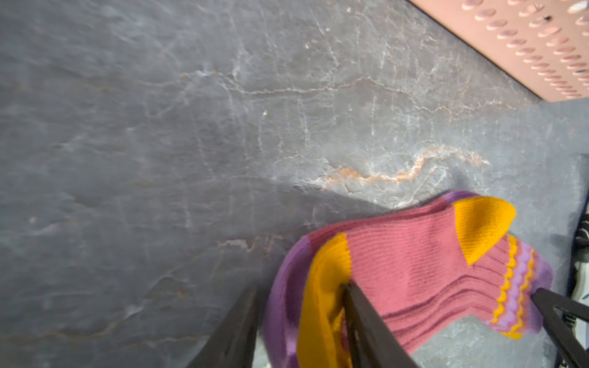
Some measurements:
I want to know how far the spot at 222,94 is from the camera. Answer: 8.7 cm
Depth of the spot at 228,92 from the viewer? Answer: 8.8 cm
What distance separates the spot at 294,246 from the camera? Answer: 10.4 cm
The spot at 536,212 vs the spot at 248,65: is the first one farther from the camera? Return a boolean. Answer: True
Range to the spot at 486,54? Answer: 16.5 cm
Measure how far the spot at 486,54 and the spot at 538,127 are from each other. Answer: 14.1 cm
